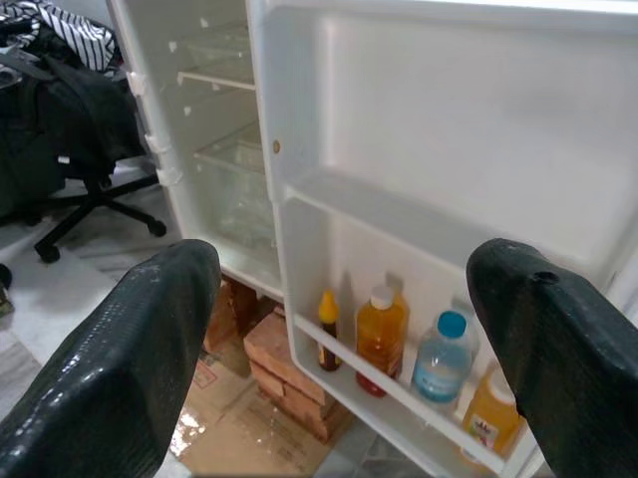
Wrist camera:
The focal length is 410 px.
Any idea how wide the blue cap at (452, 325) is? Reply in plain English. Close to 29 millimetres.
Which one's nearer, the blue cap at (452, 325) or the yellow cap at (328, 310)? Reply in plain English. The blue cap, by the look of it.
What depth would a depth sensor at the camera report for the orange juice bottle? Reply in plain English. Approximately 526 millimetres.
